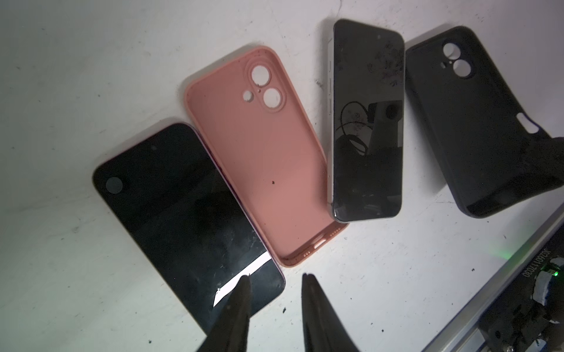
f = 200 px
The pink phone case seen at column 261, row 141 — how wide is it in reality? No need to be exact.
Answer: about 8 cm
